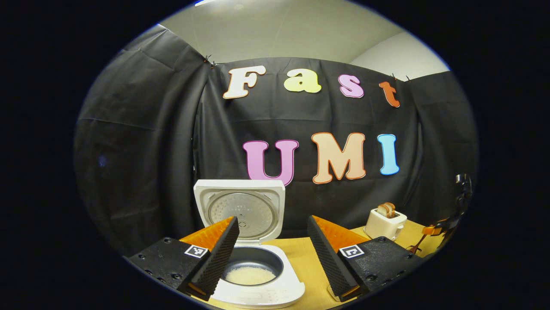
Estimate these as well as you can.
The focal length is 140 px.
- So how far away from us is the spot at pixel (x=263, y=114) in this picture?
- About 29.1 inches.
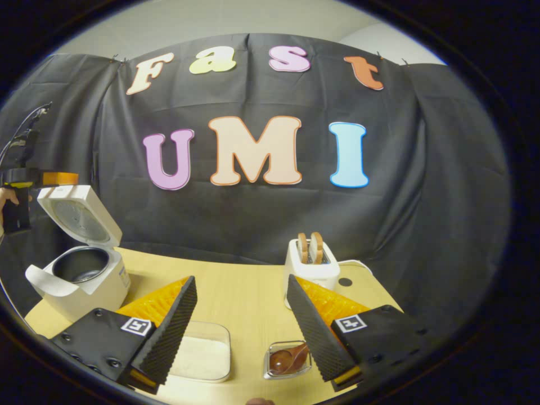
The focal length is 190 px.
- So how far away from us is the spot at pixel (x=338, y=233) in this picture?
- About 29.3 inches.
